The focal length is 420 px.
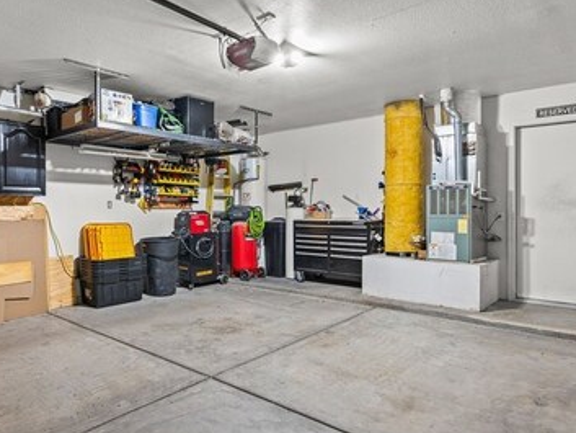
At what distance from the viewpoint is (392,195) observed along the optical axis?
18.9 ft

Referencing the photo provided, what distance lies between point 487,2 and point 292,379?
2.96 meters

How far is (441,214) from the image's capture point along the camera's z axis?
5420 millimetres

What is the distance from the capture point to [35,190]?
425cm

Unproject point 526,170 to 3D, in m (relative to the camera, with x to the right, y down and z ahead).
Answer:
(2.81, -0.56, 5.92)

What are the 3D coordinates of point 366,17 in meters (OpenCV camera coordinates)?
(0.54, -1.51, 3.38)

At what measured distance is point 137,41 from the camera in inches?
135

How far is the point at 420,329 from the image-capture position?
4409 mm

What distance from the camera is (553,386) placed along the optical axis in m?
3.16

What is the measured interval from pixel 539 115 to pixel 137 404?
5624mm

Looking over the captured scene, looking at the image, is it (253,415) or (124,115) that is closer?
(253,415)

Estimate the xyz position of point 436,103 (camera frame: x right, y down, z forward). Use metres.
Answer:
(1.73, -1.39, 5.72)

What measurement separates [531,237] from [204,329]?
426 cm

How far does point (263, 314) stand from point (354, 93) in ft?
9.76

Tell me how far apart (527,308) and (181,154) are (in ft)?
16.0

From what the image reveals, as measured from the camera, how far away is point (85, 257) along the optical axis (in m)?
4.93

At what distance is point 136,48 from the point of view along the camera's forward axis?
3575mm

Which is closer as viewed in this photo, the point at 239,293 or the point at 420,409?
the point at 420,409

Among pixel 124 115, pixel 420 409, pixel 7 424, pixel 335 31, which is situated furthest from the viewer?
pixel 124 115

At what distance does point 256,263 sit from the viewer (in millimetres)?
7183

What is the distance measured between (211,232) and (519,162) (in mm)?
4124

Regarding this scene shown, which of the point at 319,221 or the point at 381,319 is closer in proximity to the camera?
the point at 381,319

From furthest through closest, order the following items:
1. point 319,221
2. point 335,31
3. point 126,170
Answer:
point 319,221 → point 126,170 → point 335,31
